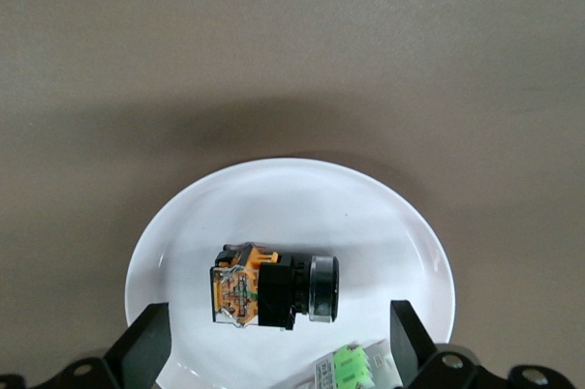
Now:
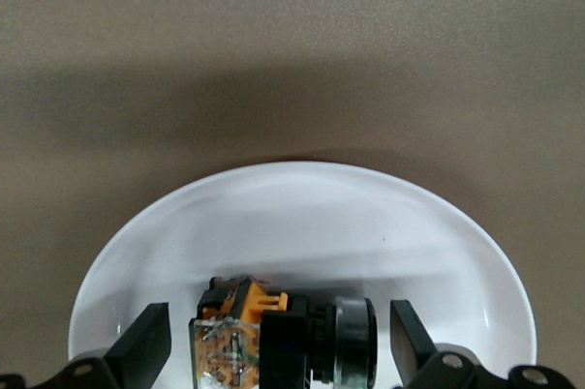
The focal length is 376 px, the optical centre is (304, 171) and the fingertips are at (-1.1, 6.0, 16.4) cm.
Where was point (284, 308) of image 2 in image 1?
[275, 261]
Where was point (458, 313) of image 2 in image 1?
[402, 269]
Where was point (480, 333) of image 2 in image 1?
[419, 284]
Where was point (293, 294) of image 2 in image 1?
[282, 253]
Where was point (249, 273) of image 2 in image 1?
[251, 240]
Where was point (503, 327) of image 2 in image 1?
[435, 280]
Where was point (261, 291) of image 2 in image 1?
[259, 252]
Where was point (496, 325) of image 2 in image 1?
[430, 279]
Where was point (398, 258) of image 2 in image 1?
[357, 228]
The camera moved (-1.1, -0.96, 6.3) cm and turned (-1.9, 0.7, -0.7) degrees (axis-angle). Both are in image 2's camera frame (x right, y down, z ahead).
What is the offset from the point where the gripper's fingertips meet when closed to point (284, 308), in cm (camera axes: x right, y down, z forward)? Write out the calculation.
Same point in image 1: (275, 261)
Lens distortion: small
Without the rotation = (275, 261) rotated by (1.9, -0.7, 0.7) degrees = (270, 248)
Disparity in y = 248 - 308 = -60 px
Pixels from centre = 248 - 171 = 77 px
Depth = (focal length × move down - pixels from centre × move ahead) / disparity = (376 × (-0.96) - 77 × 6.3) / (-60) = (-360.96 - 485.1) / (-60) = -846.06 / (-60) = 14.1 cm
Right of the camera = (x - centre x) × depth / focal length = (284 - 304) × 14.1 / 376 = -0.8 cm
Down from the camera = (y - centre y) × depth / focal length = (308 - 171) × 14.1 / 376 = 5.1 cm
Offset = (right, down, depth) - fingertips = (-0.8, 5.1, 14.1) - (-1.1, 6.0, 16.4) = (0.3, -0.9, -2.3) cm
Would the fingertips close on that exact spot? maybe
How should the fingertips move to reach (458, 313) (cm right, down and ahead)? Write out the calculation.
Same point in image 1: (402, 269)
Lens distortion: small
Without the rotation = (402, 269) rotated by (1.9, -0.7, 0.7) degrees = (395, 257)
Disparity in x = 395 - 458 = -63 px
Pixels from centre = 395 - 304 = 91 px
Depth = (focal length × move right - pixels from centre × move ahead) / disparity = (376 × (-1.1) - 91 × 6.3) / (-63) = (-413.6 - 573.3) / (-63) = -986.9 / (-63) = 15.7 cm
Right of the camera = (x - centre x) × depth / focal length = (458 - 304) × 15.7 / 376 = 6.4 cm
Down from the camera = (y - centre y) × depth / focal length = (313 - 171) × 15.7 / 376 = 5.9 cm
Offset = (right, down, depth) - fingertips = (6.4, 5.9, 15.7) - (-1.1, 6.0, 16.4) = (7.5, -0.1, -0.7) cm
Would the fingertips close on that exact spot? no
